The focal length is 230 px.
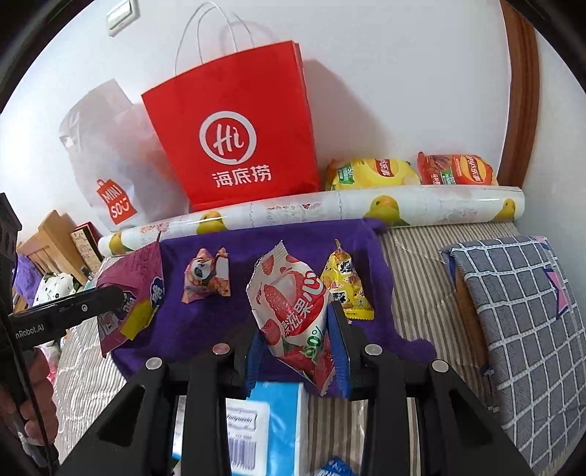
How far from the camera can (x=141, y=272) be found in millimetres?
161

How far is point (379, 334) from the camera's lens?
0.195m

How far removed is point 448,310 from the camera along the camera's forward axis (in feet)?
0.708

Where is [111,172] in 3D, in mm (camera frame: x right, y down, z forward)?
(-315, -129, 267)

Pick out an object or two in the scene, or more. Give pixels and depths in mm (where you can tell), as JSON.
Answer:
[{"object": "panda-print packet", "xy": [207, 275], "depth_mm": 240}, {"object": "checked cushion", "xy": [524, 311]}]

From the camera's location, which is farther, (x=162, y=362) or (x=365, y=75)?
(x=365, y=75)

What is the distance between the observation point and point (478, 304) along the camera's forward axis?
0.172m

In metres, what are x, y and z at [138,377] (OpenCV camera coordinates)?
(-0.054, 0.044, 0.053)

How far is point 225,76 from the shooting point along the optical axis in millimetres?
207

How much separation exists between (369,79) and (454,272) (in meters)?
0.333

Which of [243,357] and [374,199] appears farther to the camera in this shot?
[374,199]

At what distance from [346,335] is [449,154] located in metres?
0.438

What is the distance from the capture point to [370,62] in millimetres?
268

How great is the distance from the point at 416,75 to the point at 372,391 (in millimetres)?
450

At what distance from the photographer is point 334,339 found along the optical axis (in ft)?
0.306

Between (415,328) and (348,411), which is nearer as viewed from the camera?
(348,411)

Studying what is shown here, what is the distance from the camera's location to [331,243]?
0.970 feet

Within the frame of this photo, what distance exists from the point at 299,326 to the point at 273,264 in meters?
0.035
